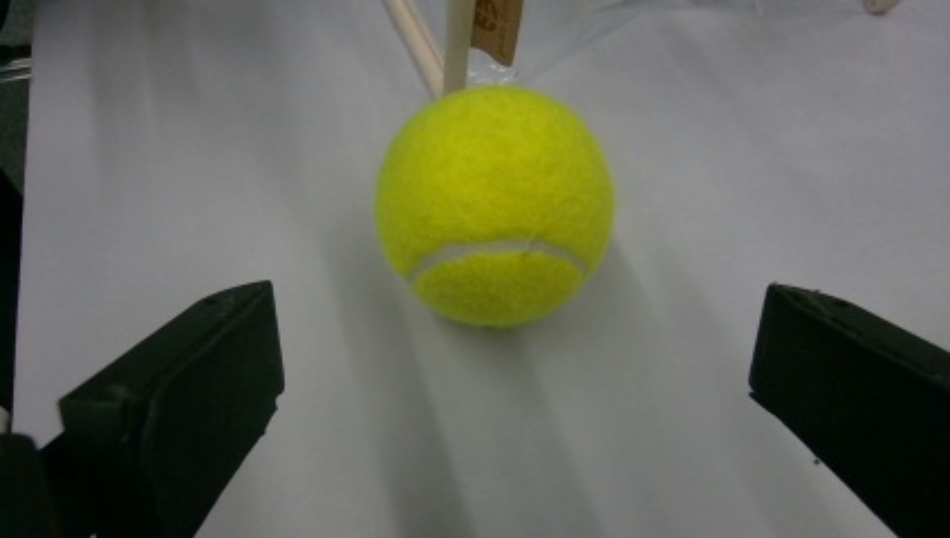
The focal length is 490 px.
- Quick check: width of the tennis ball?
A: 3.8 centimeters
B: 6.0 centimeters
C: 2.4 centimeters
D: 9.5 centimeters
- B
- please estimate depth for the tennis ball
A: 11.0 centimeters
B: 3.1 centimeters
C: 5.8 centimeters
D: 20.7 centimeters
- A
